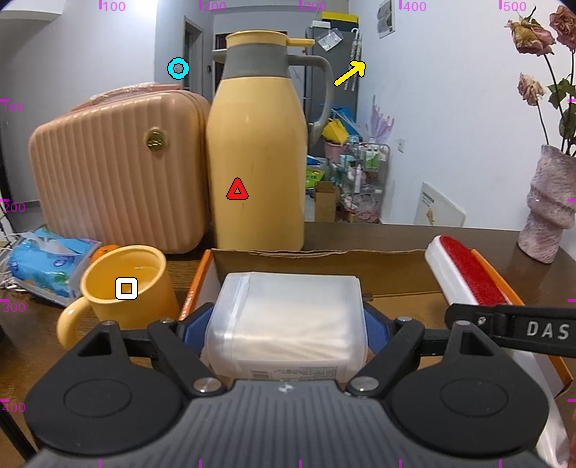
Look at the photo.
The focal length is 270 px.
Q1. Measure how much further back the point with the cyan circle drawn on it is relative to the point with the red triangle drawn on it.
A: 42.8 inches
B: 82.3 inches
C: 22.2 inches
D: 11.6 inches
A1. B

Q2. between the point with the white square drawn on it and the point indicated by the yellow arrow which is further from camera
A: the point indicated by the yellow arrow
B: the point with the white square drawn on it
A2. A

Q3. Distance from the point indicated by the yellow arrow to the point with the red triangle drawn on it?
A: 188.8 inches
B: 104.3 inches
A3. B

